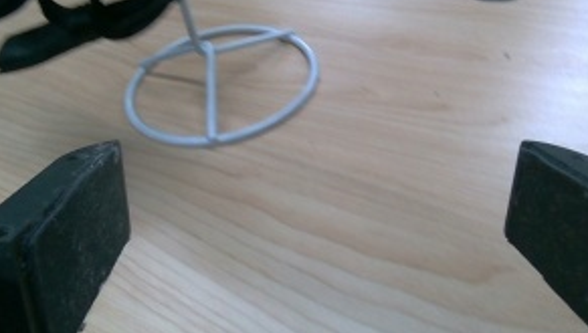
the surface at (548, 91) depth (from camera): 10 in.
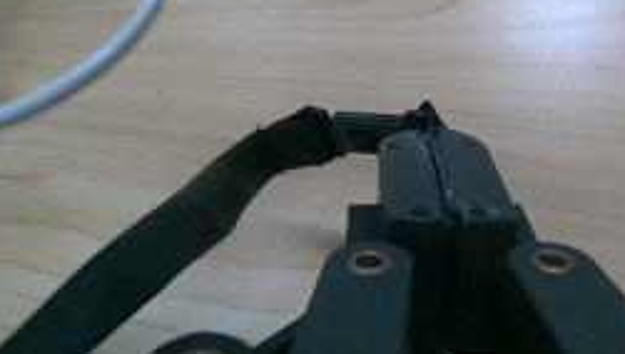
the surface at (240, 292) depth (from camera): 6 in.
